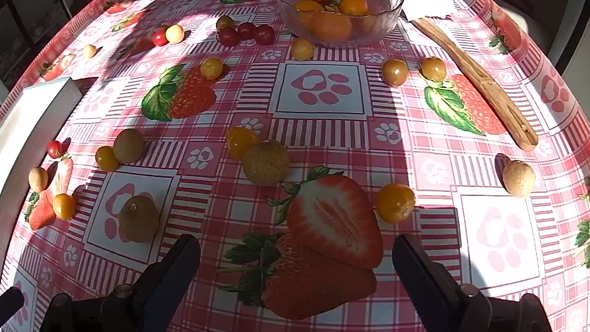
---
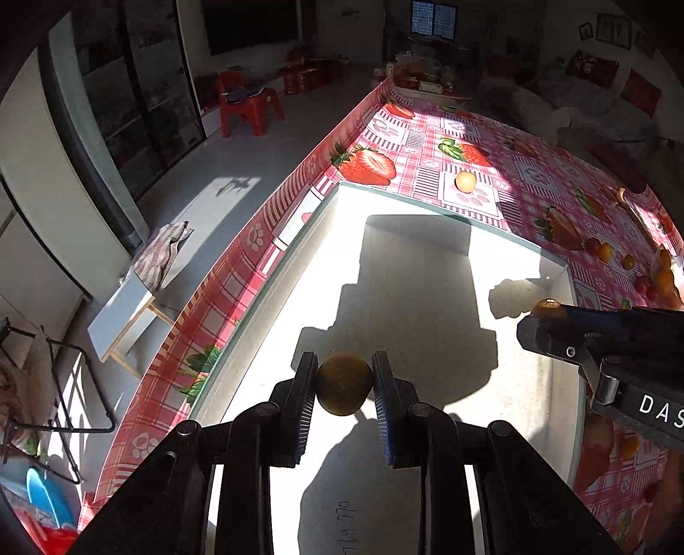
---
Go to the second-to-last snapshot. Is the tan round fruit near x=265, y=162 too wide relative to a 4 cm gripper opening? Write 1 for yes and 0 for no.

0

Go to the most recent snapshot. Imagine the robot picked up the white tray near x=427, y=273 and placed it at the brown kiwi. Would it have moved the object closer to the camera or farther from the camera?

closer

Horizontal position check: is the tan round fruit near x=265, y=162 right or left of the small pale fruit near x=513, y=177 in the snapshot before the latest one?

left

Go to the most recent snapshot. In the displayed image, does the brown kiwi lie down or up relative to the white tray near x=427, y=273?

down

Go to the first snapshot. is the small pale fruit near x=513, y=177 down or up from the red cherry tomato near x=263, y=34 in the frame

down

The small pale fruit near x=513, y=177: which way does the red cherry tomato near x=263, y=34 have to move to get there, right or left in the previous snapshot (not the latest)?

right

